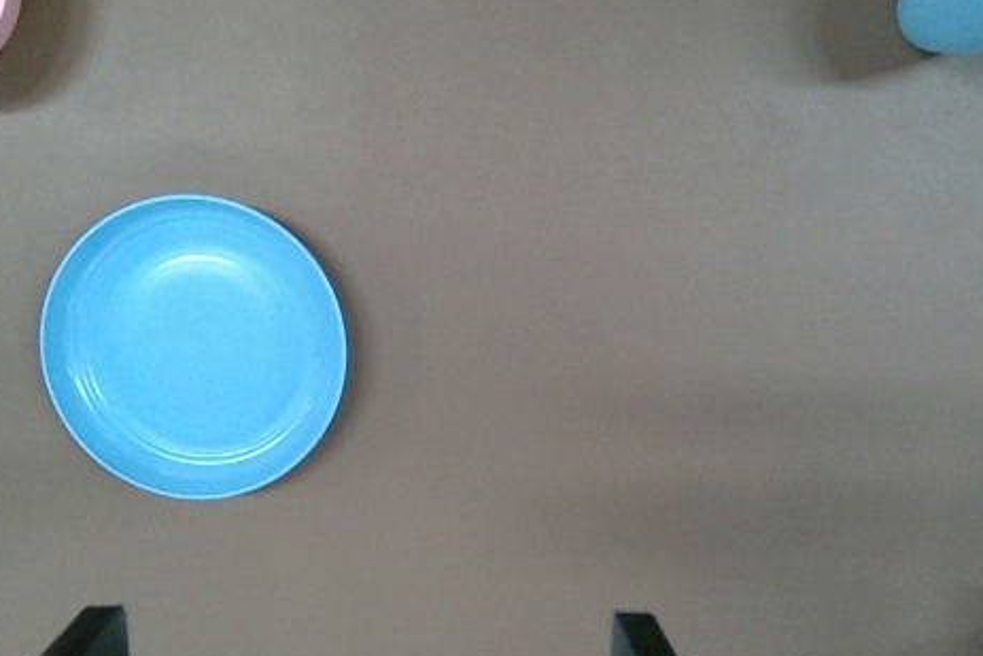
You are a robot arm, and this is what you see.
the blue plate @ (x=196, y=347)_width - 201 mm.
